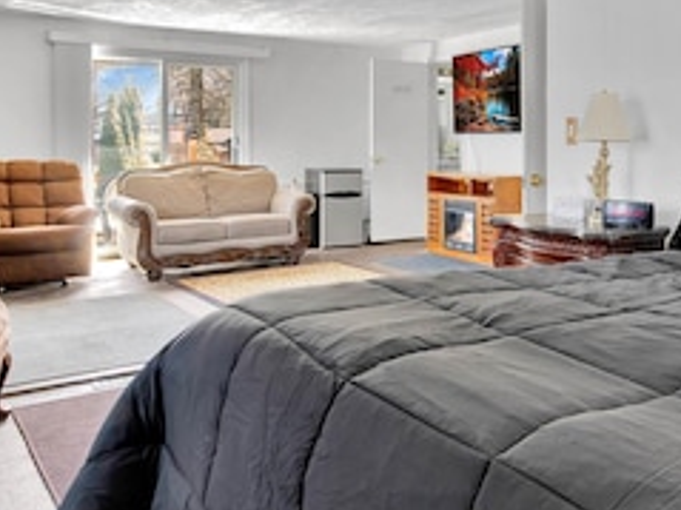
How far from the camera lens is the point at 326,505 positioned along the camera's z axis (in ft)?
3.84

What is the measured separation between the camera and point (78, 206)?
6875mm

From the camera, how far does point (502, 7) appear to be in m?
6.13

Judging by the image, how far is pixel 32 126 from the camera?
25.2 feet

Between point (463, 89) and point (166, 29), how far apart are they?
9.44 feet

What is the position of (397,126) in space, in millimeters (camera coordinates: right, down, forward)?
(651, -1400, 8452)

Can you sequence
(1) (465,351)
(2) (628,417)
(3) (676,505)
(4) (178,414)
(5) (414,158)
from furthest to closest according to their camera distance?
(5) (414,158), (4) (178,414), (1) (465,351), (2) (628,417), (3) (676,505)

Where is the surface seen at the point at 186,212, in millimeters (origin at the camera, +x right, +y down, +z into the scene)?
(-1195, -406, 7089)

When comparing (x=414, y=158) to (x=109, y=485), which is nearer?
(x=109, y=485)

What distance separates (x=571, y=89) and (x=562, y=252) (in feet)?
3.56

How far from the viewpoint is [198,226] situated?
6.76 metres

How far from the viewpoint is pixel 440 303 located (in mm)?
1640

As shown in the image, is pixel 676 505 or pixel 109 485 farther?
pixel 109 485

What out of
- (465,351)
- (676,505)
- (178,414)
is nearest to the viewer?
(676,505)

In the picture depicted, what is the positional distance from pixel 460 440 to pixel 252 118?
762 centimetres

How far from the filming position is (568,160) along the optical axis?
390cm

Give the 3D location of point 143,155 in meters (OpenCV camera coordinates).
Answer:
(-1.81, -1.03, 8.30)

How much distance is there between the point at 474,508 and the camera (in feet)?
2.94

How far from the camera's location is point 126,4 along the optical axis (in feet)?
21.5

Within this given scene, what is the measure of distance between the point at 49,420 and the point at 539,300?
8.11ft

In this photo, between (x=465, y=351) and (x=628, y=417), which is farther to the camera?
(x=465, y=351)

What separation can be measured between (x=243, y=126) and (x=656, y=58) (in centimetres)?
566

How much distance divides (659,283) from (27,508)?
2003mm
